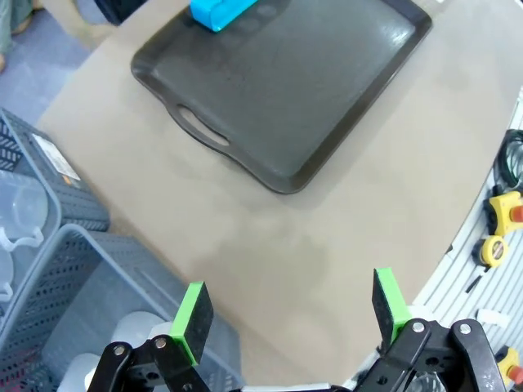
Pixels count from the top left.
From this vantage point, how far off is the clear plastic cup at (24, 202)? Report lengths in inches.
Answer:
11.4 in
